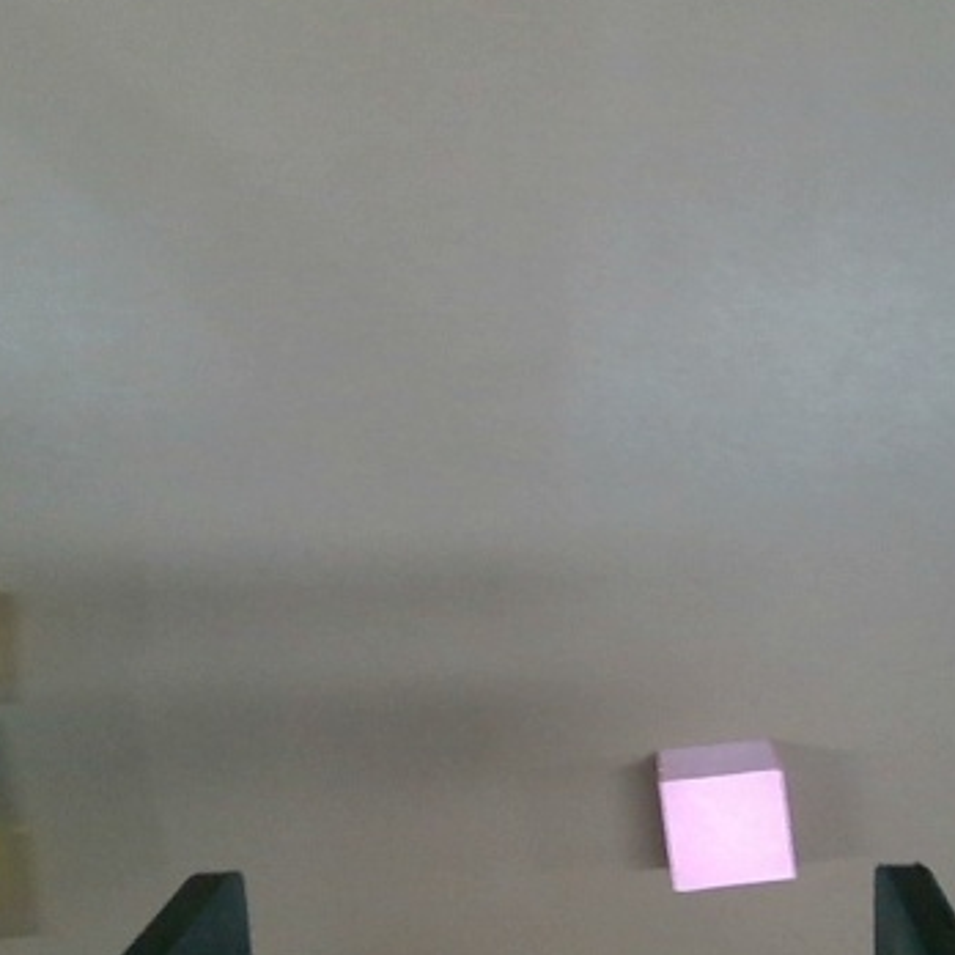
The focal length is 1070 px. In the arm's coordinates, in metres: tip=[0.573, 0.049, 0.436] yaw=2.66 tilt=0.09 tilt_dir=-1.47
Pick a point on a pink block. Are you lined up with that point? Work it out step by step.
Pink block: pixel (723, 794)
Spot straight below the gripper: (647, 562)
Error right in the picture: about 0.039 m
Error up in the picture: about -0.115 m
Picture right, in the arm's axes = (cos(yaw), sin(yaw)) = (cos(2.66), sin(2.66)) = (-0.886, 0.463)
Picture up, in the arm's axes = (-sin(yaw), cos(yaw)) = (-0.463, -0.886)
Move = error right * picture right + error up * picture up = 0.039 * (-0.886, 0.463) + (-0.115) * (-0.463, -0.886) = (0.019, 0.120) m
Target = tip + move = (0.573, 0.049) + (0.019, 0.120) = (0.592, 0.169) m
Distance to move = sqrt(0.019^2 + 0.120^2) = 0.121 m
Lined up (within 0.02 m)? 0.121 >= 0.02, so no
